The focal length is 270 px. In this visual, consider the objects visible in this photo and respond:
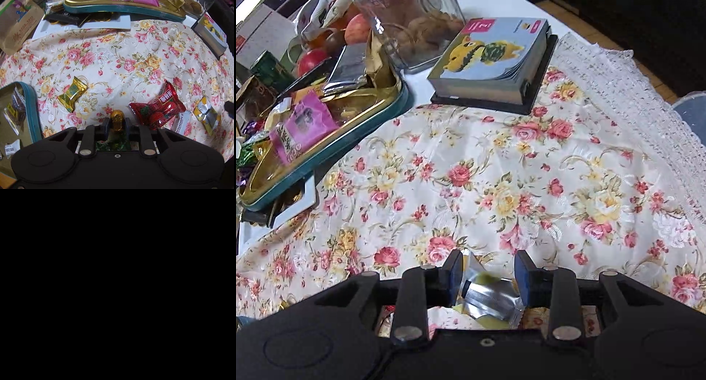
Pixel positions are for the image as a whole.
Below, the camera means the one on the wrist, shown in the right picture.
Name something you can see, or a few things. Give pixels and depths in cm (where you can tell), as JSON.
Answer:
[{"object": "glass jar", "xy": [406, 7]}, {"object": "block calendar", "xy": [493, 58], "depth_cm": 27.7}, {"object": "silver-and-yellow sachet", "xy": [486, 296], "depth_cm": 19.5}]

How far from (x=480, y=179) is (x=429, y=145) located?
7.4 cm

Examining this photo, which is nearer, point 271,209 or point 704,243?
point 704,243

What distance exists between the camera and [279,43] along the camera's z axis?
1.560 ft

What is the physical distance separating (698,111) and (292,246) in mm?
590

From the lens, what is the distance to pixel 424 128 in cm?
30.2

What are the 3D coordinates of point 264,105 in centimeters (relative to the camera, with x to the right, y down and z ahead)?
(-41.1, -16.5, 40.0)

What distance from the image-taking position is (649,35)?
18.69 inches

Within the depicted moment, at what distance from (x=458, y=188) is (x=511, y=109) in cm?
10.3

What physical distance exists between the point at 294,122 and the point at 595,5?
32.01 inches

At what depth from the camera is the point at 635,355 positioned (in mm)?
41

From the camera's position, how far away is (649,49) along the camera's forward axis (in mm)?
516

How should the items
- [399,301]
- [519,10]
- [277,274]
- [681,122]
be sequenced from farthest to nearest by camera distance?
[519,10]
[277,274]
[681,122]
[399,301]

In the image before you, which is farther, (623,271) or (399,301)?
(623,271)

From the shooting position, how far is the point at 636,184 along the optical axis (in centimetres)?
20.4

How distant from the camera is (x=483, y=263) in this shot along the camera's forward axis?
0.22 meters

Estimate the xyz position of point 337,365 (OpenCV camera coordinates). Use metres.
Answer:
(-0.028, 0.036, 0.042)

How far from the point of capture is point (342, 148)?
0.32 metres
